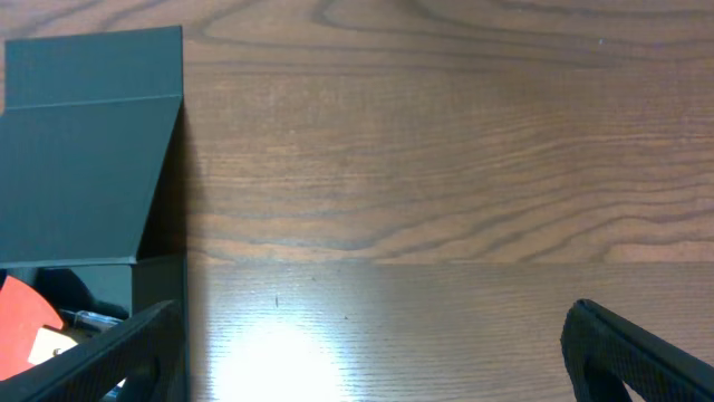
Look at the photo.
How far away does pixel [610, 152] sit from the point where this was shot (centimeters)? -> Around 35 centimeters.
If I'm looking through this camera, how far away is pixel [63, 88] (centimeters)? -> Around 39 centimeters.
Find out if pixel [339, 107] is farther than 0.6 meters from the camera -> nope
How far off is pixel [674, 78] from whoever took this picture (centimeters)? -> Somewhere near 35 centimeters.
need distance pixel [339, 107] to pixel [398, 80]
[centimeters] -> Around 7 centimeters, point to point.
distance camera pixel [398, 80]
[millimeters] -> I'd say 371 millimeters.
